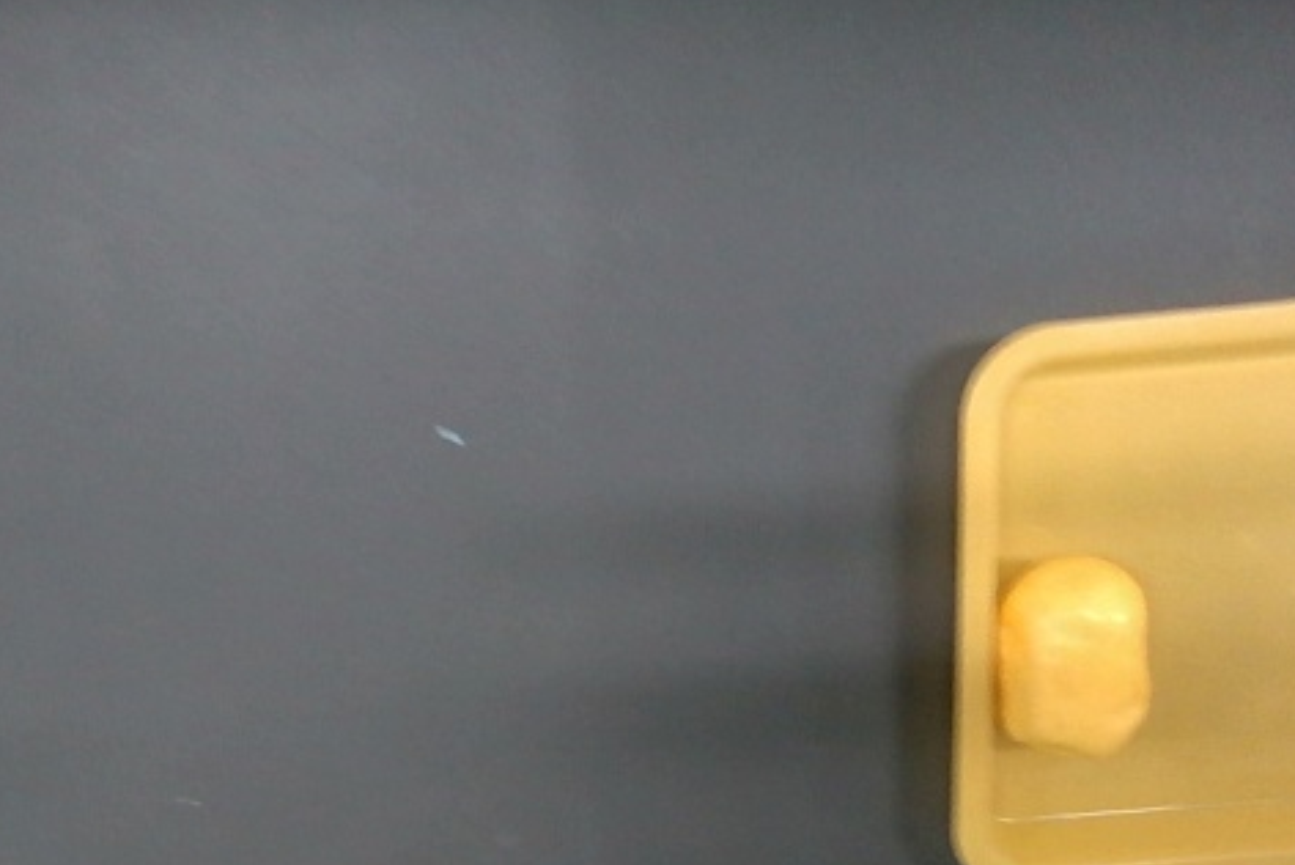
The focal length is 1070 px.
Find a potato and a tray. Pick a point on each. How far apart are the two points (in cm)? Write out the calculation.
Potato: at (1074, 652), depth ~ 44.2 cm
Tray: at (1266, 844), depth ~ 49.6 cm
Offset in the image plane ~ 15.2 cm
Depth offset = 49.6 - 44.2 = 5.4 cm
Straight-line distance = sqrt(offset in the image plane**2 + depth offset**2) = sqrt(15.2**2 + 5.4**2) = 16.1 cm
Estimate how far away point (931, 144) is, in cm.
43.7
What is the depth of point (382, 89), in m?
0.437
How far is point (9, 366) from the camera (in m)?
0.472
